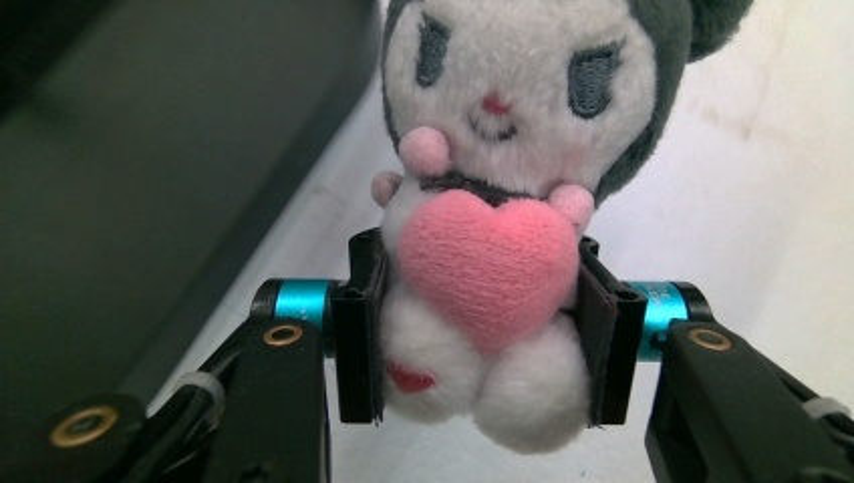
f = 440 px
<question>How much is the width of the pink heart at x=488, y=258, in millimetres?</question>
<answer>31 millimetres</answer>
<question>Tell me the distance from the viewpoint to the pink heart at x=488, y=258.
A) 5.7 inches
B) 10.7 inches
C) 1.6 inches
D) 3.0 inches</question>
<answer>D) 3.0 inches</answer>
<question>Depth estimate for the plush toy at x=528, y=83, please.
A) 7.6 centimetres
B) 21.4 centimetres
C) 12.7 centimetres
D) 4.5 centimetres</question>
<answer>A) 7.6 centimetres</answer>
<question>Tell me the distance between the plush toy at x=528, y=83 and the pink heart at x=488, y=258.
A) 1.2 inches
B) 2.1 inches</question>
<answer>A) 1.2 inches</answer>
